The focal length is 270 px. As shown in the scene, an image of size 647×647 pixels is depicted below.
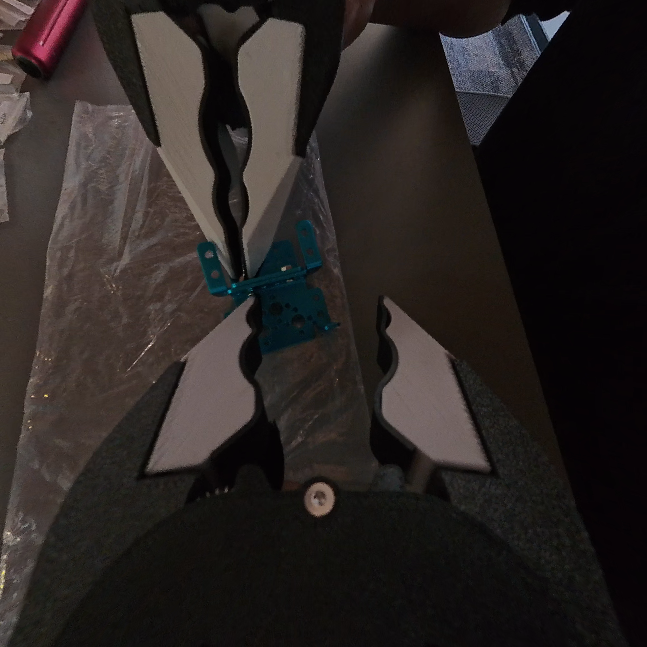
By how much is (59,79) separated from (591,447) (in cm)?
43.2

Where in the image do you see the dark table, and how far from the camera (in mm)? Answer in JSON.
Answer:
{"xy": [402, 175], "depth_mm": 207}

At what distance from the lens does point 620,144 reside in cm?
14.0

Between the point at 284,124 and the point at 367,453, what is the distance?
16.0 centimetres

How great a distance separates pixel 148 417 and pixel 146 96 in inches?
4.84

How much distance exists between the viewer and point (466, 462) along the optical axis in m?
0.062

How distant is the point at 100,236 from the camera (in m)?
0.170

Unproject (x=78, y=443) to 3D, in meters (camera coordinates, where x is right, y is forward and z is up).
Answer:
(-0.123, 0.136, -0.060)

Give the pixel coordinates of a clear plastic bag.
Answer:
(105, 280)

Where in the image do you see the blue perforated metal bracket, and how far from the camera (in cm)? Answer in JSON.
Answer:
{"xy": [290, 315], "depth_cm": 15.7}

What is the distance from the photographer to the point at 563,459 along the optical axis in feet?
0.525

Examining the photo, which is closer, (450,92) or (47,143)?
(47,143)

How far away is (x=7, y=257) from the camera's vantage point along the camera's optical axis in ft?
0.529

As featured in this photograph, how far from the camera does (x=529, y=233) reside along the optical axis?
0.185m

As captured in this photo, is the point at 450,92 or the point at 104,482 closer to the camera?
the point at 104,482

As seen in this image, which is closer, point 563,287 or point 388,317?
point 388,317

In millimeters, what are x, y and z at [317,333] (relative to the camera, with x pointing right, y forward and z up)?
(-3, 163, -6)

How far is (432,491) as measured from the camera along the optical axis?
6.5 centimetres

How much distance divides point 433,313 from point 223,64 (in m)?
0.167

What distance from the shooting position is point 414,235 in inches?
7.54
